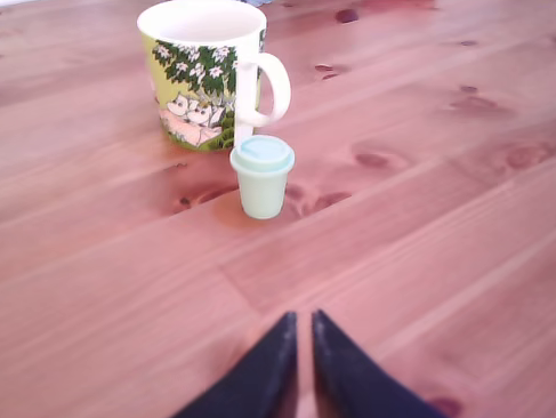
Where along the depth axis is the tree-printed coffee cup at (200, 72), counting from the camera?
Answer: 32.2 cm
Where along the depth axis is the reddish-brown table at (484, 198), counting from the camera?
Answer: 33.2 cm
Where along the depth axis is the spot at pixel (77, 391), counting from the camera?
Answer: 22.1 cm
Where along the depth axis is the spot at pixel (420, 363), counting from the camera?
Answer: 23.6 cm
